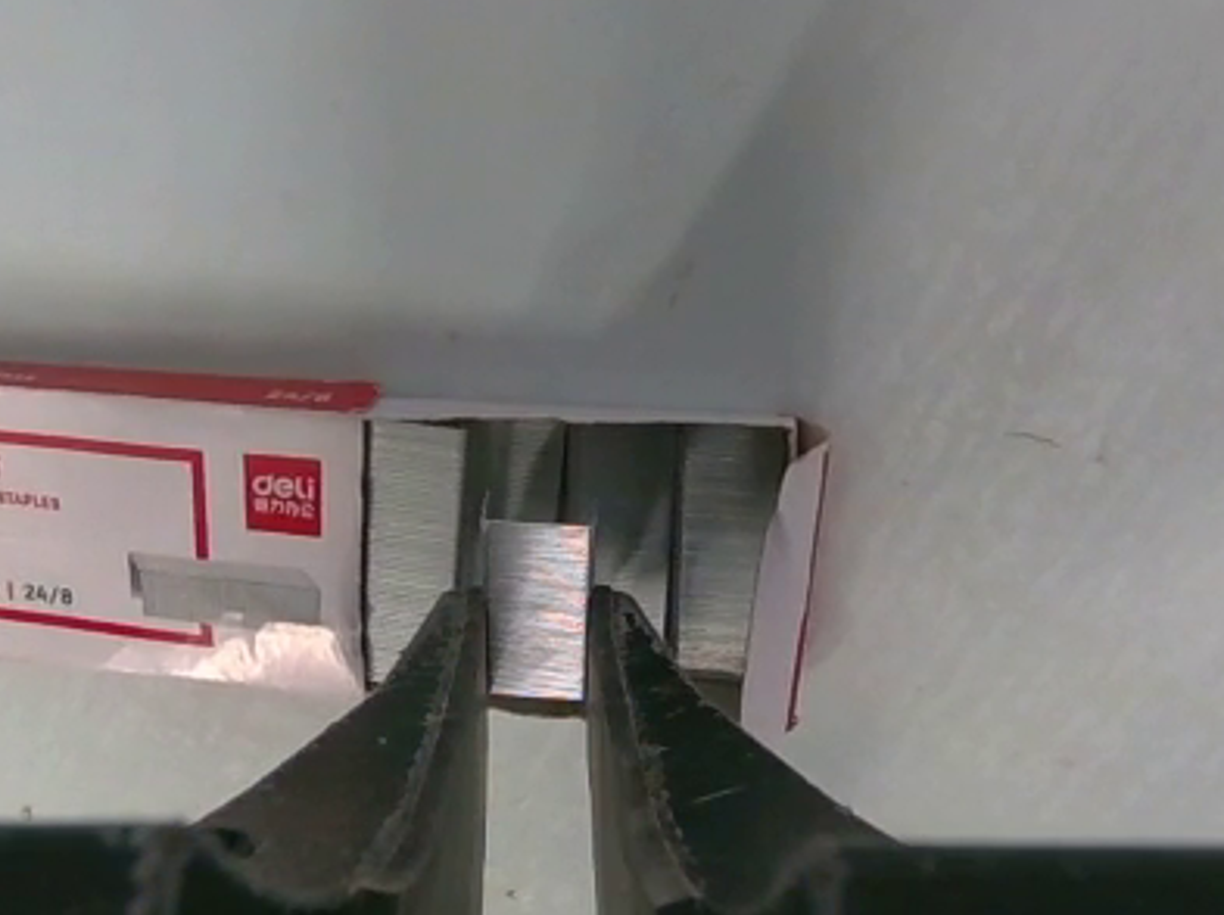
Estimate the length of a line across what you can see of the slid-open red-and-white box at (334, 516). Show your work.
Real span ≈ 4.1 cm
Opposite edges: (320, 689), (346, 382)
Span in pixels = sqrt((346 - 320)^2 + (689 - 382)^2) = 308 px
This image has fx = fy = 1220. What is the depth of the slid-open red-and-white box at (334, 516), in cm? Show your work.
Depth = focal length * real span / span in pixels = 1220 * 4.1 / 308 = 16.2 cm
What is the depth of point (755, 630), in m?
0.152
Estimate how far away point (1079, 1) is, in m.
0.129
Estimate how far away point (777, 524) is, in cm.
14.8
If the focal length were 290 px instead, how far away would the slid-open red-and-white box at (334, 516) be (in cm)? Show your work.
Depth = focal length * real span / span in pixels = 290 * 4.1 / 308 = 3.9 cm
